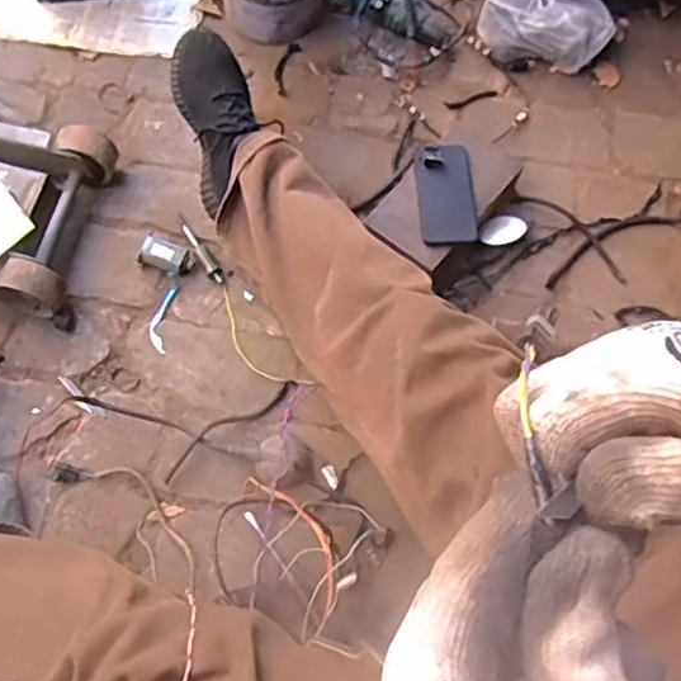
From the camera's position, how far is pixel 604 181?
1104 millimetres

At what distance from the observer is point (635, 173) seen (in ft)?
3.641

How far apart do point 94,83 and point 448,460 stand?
82.5 centimetres

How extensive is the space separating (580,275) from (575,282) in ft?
0.044

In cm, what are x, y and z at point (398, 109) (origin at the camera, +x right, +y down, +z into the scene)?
(8.6, -34.7, 111.2)

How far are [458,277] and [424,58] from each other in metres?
0.353

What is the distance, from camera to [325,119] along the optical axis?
1092 millimetres

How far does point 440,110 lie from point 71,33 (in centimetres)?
57.9

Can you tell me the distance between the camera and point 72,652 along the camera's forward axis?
60.4 cm

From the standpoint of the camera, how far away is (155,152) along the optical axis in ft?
3.493

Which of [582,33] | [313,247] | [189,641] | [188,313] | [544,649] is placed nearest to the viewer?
[544,649]

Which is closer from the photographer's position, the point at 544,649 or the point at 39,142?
the point at 544,649

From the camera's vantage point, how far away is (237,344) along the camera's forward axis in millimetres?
971

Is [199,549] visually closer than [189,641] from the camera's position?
No

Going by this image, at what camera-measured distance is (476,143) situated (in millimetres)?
1062

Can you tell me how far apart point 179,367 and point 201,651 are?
452 mm

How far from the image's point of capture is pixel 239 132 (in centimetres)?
91.6

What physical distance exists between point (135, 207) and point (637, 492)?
94.1 cm

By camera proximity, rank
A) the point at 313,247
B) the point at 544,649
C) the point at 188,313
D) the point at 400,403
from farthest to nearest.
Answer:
the point at 188,313 → the point at 313,247 → the point at 400,403 → the point at 544,649

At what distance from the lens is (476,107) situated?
1.106 meters

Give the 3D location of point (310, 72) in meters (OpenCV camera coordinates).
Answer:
(-0.048, -0.409, 1.125)

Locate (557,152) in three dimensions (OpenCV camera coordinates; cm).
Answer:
(32.0, -27.8, 111.2)
